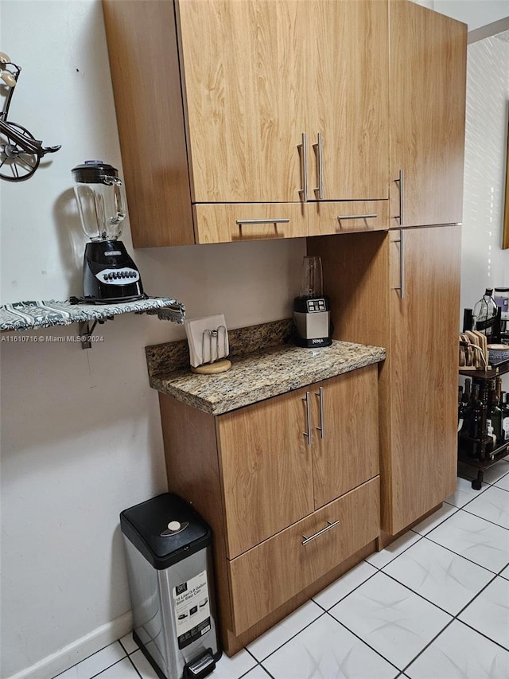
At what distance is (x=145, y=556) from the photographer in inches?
56.8

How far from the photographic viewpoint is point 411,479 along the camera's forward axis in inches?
79.0

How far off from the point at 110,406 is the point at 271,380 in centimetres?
57

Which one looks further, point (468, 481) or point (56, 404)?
point (468, 481)

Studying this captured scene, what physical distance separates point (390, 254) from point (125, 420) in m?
1.17

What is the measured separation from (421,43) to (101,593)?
234 centimetres

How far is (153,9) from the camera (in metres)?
1.23

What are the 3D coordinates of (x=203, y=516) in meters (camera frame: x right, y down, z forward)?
(-0.17, 0.60, 1.56)

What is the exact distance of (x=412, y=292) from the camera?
185cm

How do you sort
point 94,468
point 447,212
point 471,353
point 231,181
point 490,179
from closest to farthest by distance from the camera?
point 231,181
point 94,468
point 447,212
point 471,353
point 490,179

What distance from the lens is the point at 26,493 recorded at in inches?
56.5

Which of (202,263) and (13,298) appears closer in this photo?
(13,298)

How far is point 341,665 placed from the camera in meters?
1.51

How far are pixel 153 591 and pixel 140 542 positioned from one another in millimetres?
159

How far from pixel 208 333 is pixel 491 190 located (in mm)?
2587

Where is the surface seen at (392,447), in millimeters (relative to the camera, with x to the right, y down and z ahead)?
(575, 451, 1898)

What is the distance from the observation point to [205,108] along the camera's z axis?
123 centimetres

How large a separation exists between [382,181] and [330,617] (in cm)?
164

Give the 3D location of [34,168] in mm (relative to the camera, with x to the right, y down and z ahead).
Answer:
(-646, -503, 1339)

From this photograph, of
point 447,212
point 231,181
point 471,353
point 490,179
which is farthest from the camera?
point 490,179

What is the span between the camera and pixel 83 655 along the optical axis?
1606 millimetres

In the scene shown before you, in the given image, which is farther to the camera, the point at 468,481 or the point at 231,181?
the point at 468,481

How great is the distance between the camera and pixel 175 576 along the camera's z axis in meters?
1.41
